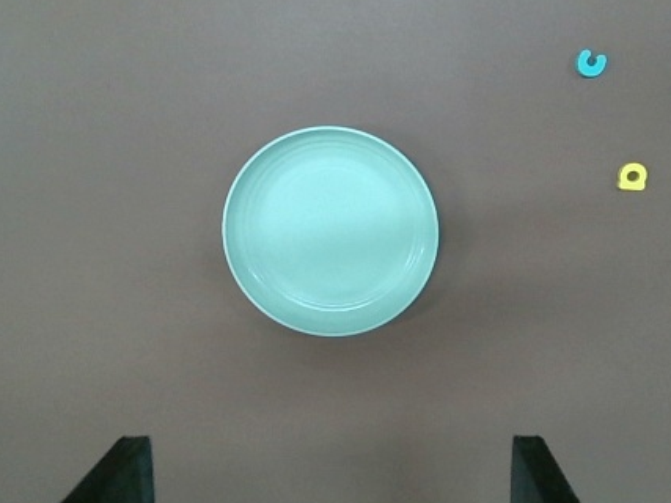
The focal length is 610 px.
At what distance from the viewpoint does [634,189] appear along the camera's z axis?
0.548m

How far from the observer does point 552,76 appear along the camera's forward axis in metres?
0.529

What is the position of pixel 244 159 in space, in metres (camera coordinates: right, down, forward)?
(-0.085, -0.087, 0.574)

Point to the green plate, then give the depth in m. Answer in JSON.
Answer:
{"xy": [330, 231], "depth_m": 0.579}

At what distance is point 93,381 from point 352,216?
1.055 ft

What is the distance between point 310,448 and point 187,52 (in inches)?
16.23

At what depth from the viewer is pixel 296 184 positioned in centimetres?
57.0

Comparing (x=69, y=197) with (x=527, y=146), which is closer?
(x=527, y=146)

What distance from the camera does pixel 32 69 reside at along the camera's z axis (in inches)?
22.40

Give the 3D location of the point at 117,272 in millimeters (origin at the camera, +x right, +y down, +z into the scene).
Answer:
(-214, 20, 615)

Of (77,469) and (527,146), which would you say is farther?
(77,469)

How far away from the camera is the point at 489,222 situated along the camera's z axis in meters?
0.569

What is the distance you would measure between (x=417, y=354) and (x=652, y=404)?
0.245 m

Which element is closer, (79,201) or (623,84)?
(623,84)

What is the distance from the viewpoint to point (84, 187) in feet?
1.950

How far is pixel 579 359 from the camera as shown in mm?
597

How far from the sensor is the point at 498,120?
1.783 feet

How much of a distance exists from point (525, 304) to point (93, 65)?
465mm
